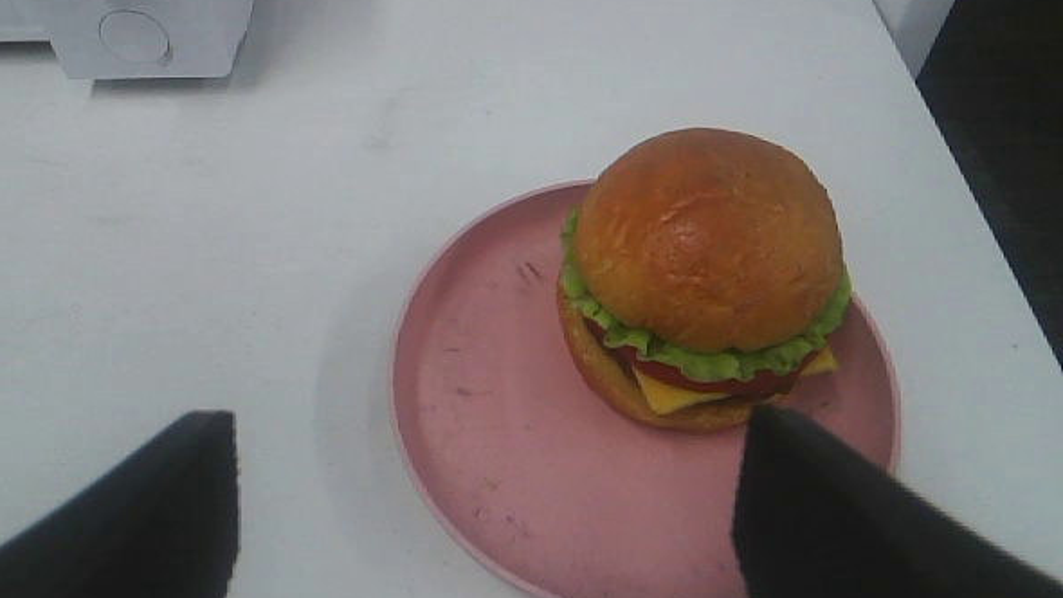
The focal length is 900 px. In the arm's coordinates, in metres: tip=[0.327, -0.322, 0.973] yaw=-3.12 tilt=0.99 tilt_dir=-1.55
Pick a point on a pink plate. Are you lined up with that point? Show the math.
Pink plate: at (505, 454)
Where the gripper would land, going straight down: below the picture
Gap right in the picture ≈ 0.013 m
Gap up in the picture ≈ 0.103 m
Picture right, in the arm's axes = (cos(yaw), sin(yaw)) = (cos(-3.12), sin(-3.12)) = (-1.000, -0.022)
Picture up, in the arm's axes = (-sin(yaw), cos(yaw)) = (0.022, -1.000)
Move = gap right × picture right + gap up × picture up = 0.013 × (-1.000, -0.022) + 0.103 × (0.022, -1.000) = (-0.011, -0.103) m
Goal = tip + move = (0.327, -0.322) + (-0.011, -0.103) = (0.316, -0.425) m
Length of the move = √((-0.011)² + (-0.103)²) = 0.104 m
Lined up (within 0.02 m)? 0.104 ≥ 0.02, so no
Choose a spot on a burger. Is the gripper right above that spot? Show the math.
Burger: at (703, 276)
Where the gripper would land, going straight down: below the picture
Gap right in the picture ≈ 0.083 m
Gap up in the picture ≈ 0.135 m
Picture right, in the arm's axes = (cos(yaw), sin(yaw)) = (cos(-3.12), sin(-3.12)) = (-1.000, -0.022)
Picture up, in the arm's axes = (-sin(yaw), cos(yaw)) = (0.022, -1.000)
Move = gap right × picture right + gap up × picture up = 0.083 × (-1.000, -0.022) + 0.135 × (0.022, -1.000) = (-0.080, -0.137) m
Goal = tip + move = (0.327, -0.322) + (-0.080, -0.137) = (0.247, -0.459) m
Length of the move = √((-0.080)² + (-0.137)²) = 0.159 m
Lined up (within 0.02 m)? 0.159 ≥ 0.02, so no
